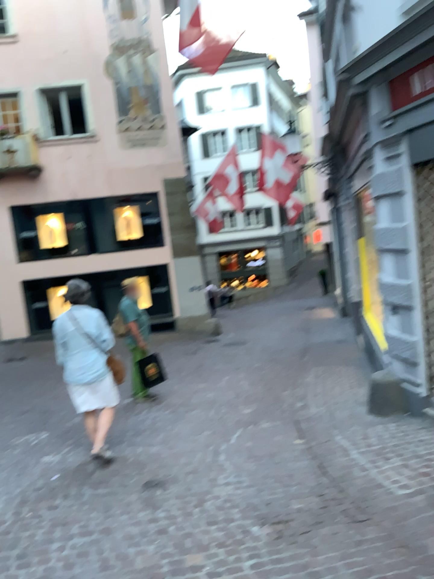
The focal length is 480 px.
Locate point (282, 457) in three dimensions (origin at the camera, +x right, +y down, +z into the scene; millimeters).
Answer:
(530, 1382, 3836)

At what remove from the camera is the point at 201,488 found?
11.3ft

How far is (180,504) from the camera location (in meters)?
3.24

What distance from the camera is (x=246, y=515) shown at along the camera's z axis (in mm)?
3027

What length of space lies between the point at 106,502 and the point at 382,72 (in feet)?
13.3

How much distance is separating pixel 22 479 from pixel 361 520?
293cm

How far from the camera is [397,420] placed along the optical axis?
4191 mm

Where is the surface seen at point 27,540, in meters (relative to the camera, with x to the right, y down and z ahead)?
(-1.20, 1.64, 3.06)

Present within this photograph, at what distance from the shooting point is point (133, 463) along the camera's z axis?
411 centimetres

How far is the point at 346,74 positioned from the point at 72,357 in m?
3.59

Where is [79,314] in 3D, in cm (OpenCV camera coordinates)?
(-122, 28, 431)

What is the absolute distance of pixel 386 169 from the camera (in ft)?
14.9

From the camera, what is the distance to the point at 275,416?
464 cm

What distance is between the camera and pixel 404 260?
4.57m

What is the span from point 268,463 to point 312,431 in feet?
2.17

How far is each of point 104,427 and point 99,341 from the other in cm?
76

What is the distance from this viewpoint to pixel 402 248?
4.59 meters

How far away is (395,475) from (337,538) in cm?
100
